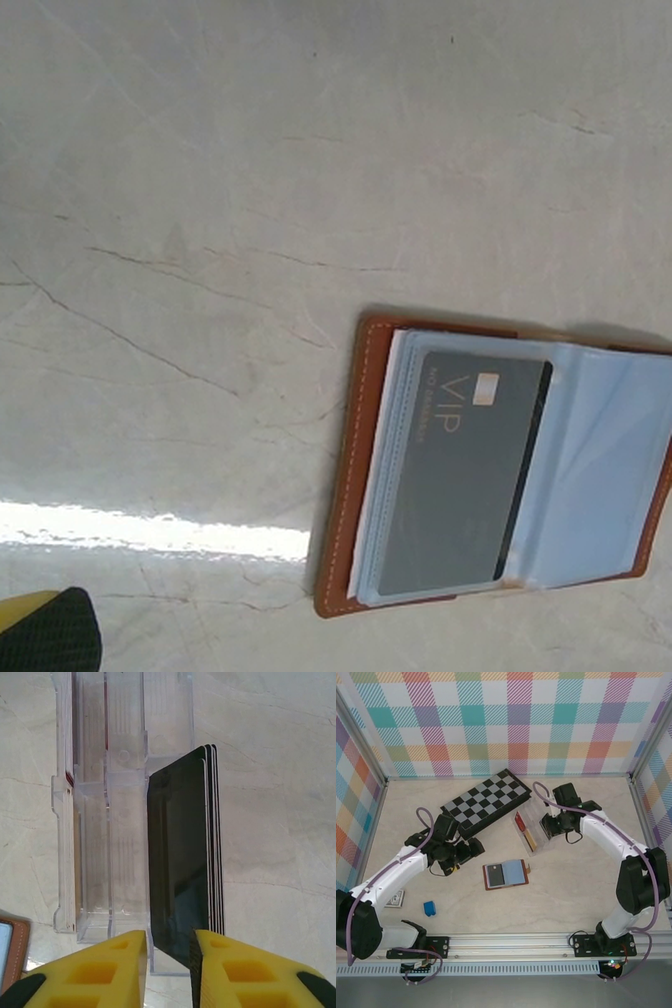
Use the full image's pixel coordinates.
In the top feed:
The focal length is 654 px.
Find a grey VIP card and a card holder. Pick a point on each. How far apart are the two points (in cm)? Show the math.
Grey VIP card: pixel (462, 470), depth ~ 22.2 cm
Card holder: pixel (511, 462), depth ~ 23.2 cm
Offset in the image plane ~ 1.9 cm
Depth offset = 23.2 - 22.2 = 1.0 cm
Total distance = sqrt(offset in the image plane**2 + depth offset**2) = sqrt(1.9**2 + 1.0**2) = 2.1 cm
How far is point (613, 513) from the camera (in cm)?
26.6
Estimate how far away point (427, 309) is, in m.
0.211
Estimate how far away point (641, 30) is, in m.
0.217
